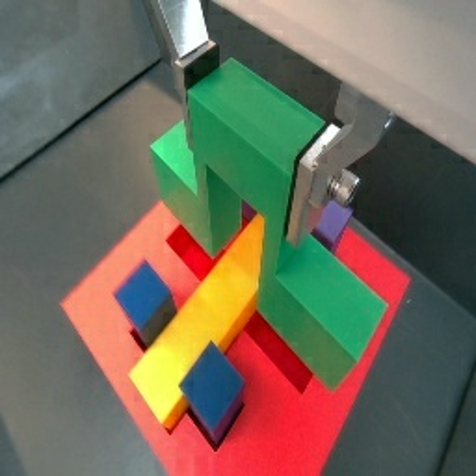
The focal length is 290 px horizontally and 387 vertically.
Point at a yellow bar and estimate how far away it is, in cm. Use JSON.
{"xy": [205, 326], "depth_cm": 22.4}
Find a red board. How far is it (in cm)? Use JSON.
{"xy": [105, 289], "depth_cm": 26.8}
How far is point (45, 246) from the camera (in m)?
0.35
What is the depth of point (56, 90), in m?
0.42
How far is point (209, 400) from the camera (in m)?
0.18
